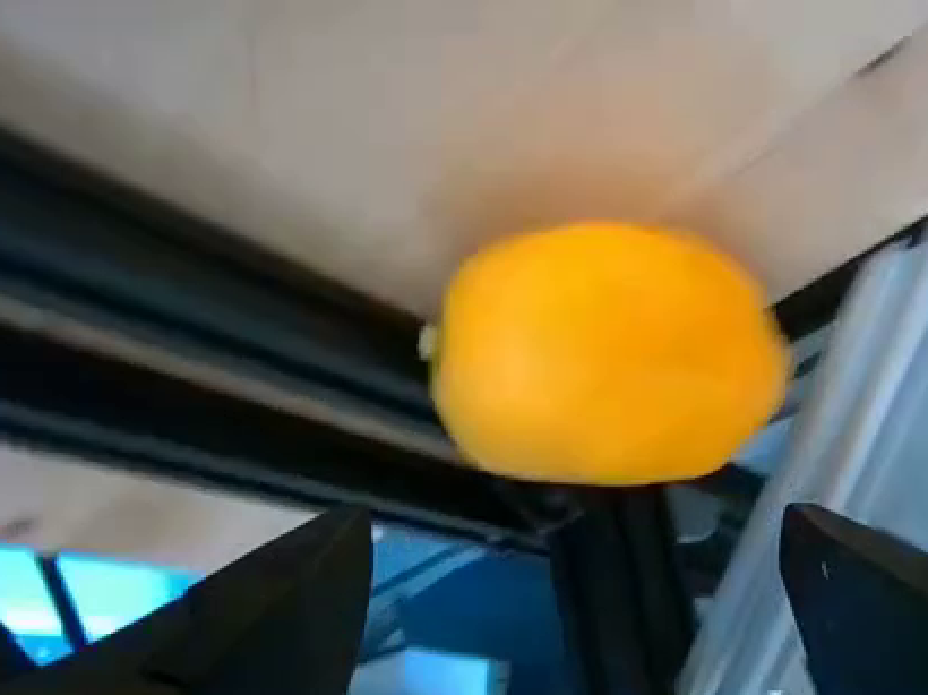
### Suppose a sheet of paper hides the photo's right half. Would most of the fruit at x=607, y=352 be hidden?
Yes.

### If the black frame rail at x=130, y=295 were pushed toward the left edge of the photo, would it get horizontally farther from the fruit at x=607, y=352?
Yes.

### Pulling the black frame rail at x=130, y=295 toward the side edge of the photo it's closest to: left or right?
Left.

